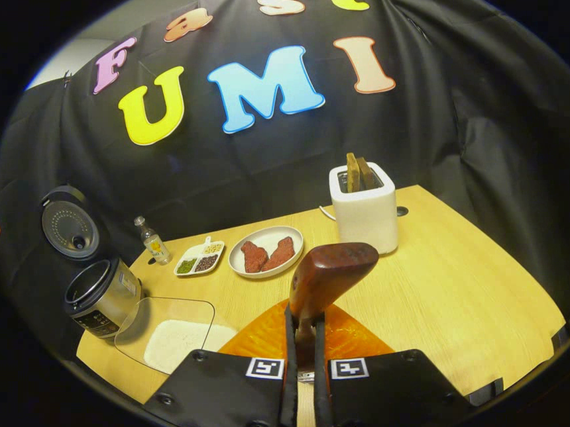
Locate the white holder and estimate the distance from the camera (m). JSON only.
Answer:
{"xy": [364, 210], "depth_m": 0.351}

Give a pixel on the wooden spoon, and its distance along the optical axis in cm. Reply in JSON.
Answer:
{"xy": [328, 276], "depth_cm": 7.7}

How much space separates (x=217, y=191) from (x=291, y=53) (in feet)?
2.092

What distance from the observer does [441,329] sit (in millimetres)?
197

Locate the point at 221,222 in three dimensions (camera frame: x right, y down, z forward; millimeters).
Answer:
(-253, 39, 823)

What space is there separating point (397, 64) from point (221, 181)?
2.745 ft

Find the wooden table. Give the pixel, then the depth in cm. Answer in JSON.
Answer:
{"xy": [463, 299], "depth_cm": 22.1}

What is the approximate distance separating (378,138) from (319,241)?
459 mm

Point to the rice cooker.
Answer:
(99, 293)

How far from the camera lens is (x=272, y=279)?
443 mm

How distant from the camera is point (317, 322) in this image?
10.0cm

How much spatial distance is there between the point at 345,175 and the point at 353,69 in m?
0.485

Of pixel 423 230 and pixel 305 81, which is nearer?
pixel 423 230

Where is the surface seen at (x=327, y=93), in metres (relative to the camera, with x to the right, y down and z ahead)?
(0.132, -0.457, 0.595)

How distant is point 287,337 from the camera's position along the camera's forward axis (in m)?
0.087

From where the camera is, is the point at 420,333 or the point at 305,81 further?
the point at 305,81

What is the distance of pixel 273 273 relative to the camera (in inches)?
17.52

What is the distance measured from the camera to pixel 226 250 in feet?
2.040

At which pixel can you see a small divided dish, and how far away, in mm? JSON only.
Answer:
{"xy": [199, 263], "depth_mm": 565}

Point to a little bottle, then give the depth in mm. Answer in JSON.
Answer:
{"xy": [152, 239], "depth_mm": 598}

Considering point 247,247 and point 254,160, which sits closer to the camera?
point 247,247

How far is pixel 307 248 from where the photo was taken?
20.13 inches

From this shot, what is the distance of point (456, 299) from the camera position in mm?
228
